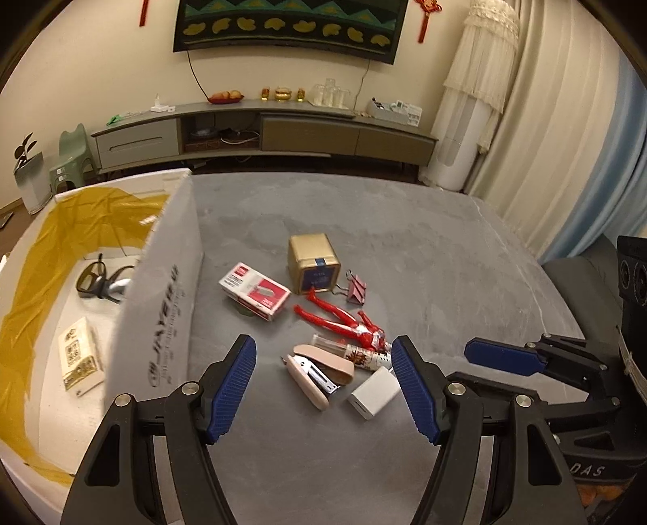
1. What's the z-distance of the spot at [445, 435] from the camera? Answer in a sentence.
Relative to the camera, the spot at [445, 435] sits at a depth of 5.9 cm.
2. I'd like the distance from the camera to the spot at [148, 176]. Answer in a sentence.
In camera coordinates, the spot at [148, 176] has a depth of 20.3 cm.
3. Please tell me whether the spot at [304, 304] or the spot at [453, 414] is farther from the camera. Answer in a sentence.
Checking the spot at [304, 304] against the spot at [453, 414], the farther from the camera turns out to be the spot at [304, 304].
